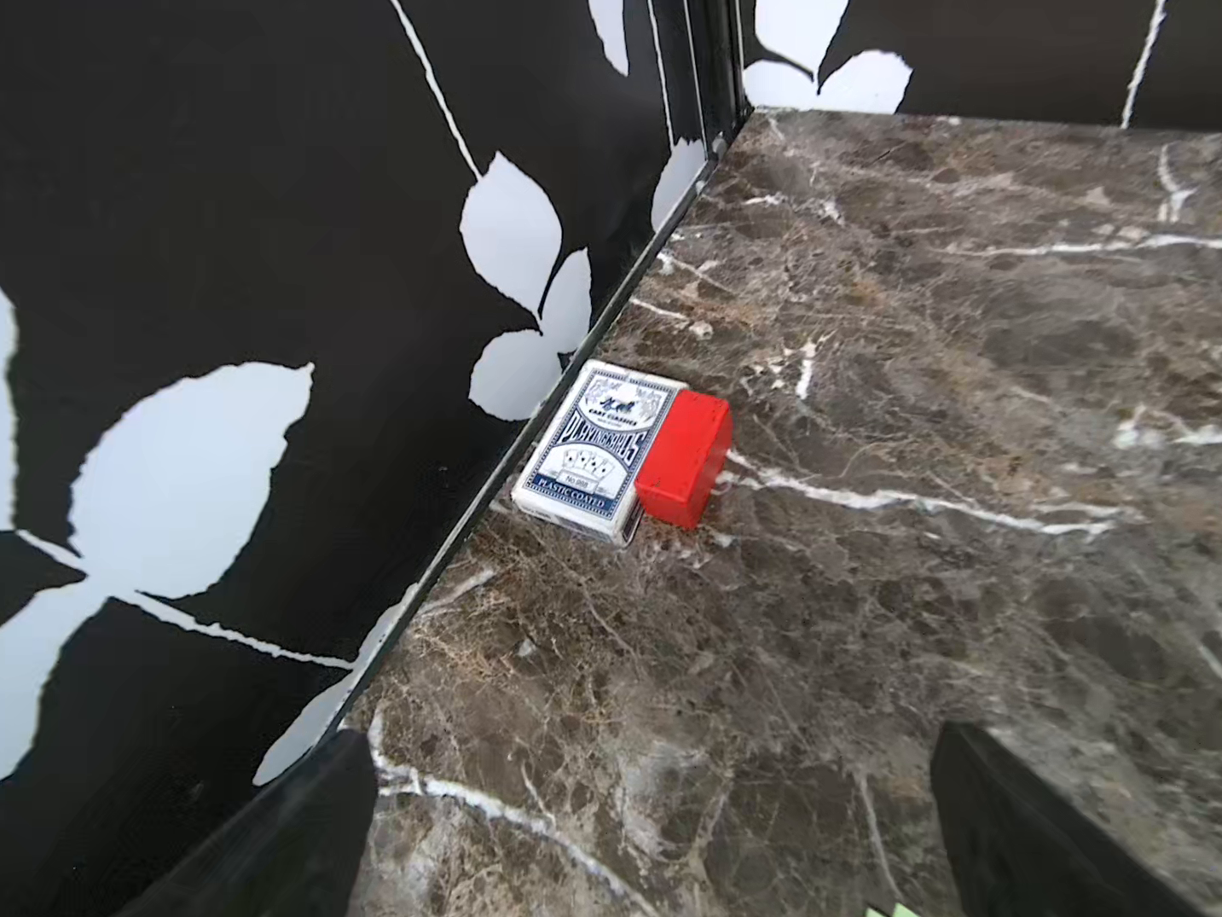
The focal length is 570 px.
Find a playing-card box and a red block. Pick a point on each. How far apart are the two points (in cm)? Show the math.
Playing-card box: pixel (594, 450), depth ≈ 30.4 cm
Red block: pixel (684, 459), depth ≈ 27.9 cm
Gap across the image ≈ 4.6 cm
Depth gap = 30.4 - 27.9 = 2.5 cm
Total distance = √(gap across the image² + depth gap²) = √(4.6² + 2.5²) = 5.2 cm
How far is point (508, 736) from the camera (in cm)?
25.2
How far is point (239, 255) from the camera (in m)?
0.242
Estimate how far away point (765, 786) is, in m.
0.221
